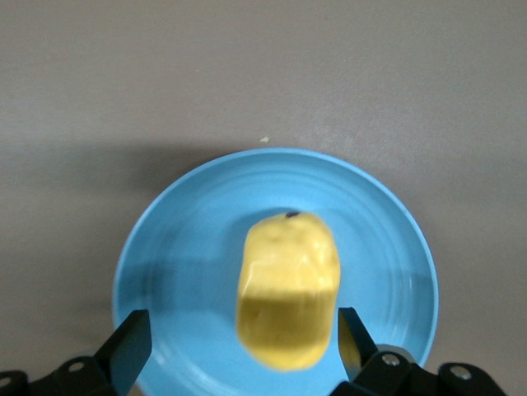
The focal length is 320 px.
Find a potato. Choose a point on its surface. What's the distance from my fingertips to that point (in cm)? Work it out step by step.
Where the fingertips would meet: at (244, 315), depth ≈ 16.4 cm
Potato: at (288, 289), depth ≈ 16.7 cm
Ahead = object depth − fingertip depth = 16.7 − 16.4 = 0.3 cm
Right of the fingertips ≈ 2.3 cm
Down from the fingertips ≈ -1.2 cm
Straight-line distance = √(ahead² + right² + down²) = √(0.3² + 2.3² + (-1.2)²) = 2.6 cm
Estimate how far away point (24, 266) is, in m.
0.211
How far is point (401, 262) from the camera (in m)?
0.196
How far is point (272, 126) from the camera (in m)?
0.198
